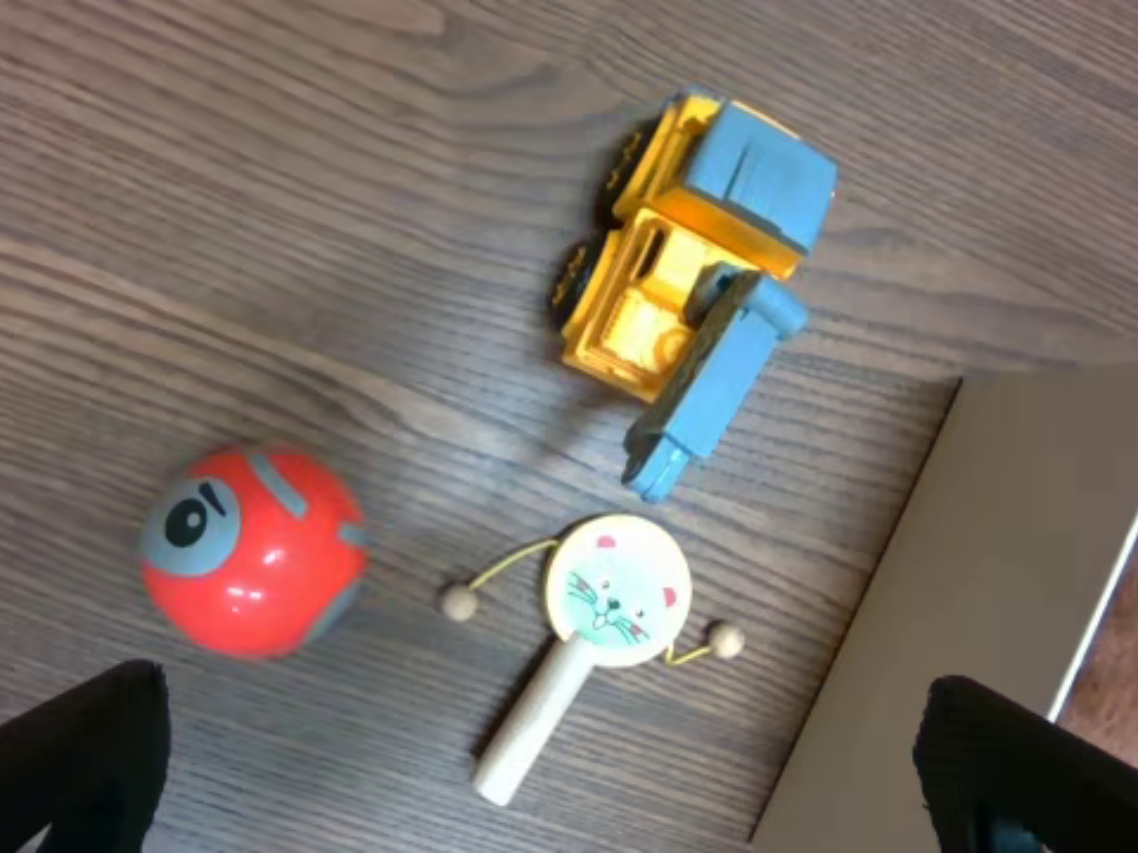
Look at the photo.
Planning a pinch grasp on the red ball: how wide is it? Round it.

6 centimeters

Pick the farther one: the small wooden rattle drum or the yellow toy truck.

The small wooden rattle drum

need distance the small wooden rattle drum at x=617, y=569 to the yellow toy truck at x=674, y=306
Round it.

10 centimeters

